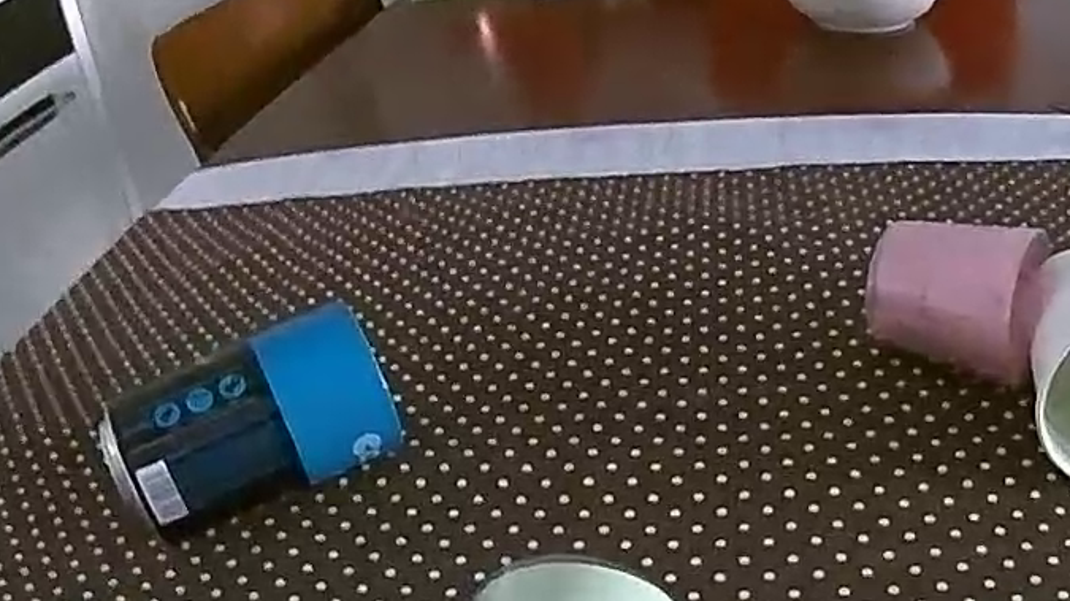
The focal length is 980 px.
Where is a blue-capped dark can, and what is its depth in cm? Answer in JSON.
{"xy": [292, 406], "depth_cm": 37.3}
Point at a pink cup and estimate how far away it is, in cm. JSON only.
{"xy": [953, 292], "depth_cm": 37.5}
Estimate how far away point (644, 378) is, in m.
0.441
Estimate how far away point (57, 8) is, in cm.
151.6
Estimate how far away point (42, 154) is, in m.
1.500
